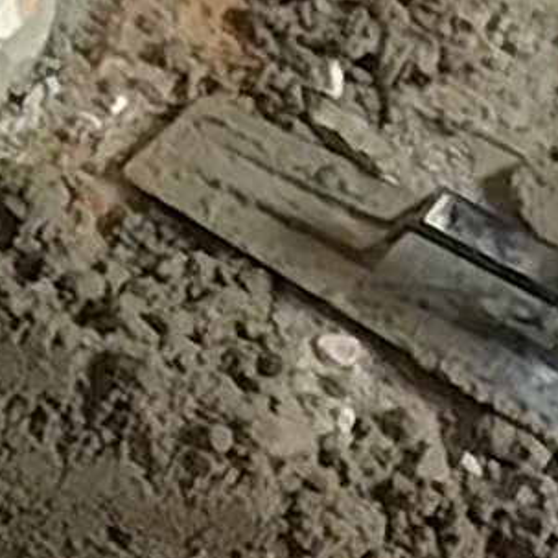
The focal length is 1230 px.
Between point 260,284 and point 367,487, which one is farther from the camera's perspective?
point 260,284

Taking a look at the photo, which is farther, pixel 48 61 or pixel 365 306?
pixel 48 61

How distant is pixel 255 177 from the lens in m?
0.725

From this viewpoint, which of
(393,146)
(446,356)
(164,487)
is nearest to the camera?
(164,487)

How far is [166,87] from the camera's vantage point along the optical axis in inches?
30.99

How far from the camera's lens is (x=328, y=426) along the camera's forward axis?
0.632 m

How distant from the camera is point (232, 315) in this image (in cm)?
66.2

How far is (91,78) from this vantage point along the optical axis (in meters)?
0.795

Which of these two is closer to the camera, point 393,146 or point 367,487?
point 367,487

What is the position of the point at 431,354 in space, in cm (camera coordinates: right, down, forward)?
(8.1, 4.0, 64.8)

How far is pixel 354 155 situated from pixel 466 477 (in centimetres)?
21.8

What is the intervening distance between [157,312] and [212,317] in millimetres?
29

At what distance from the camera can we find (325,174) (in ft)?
2.394

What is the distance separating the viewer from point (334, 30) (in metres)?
0.807

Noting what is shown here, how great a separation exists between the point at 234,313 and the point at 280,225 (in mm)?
67

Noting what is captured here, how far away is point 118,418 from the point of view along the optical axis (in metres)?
0.585

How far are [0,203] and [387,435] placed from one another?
262 mm

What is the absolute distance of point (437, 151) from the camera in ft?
2.484

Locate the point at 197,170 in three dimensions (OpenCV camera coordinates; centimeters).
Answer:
(-4.6, -6.2, 72.8)

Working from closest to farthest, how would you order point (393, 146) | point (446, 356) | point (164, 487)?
point (164, 487)
point (446, 356)
point (393, 146)

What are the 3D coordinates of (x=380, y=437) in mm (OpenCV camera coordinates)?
(52, 81, 627)

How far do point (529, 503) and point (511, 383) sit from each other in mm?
68

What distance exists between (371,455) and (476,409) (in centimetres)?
6.1
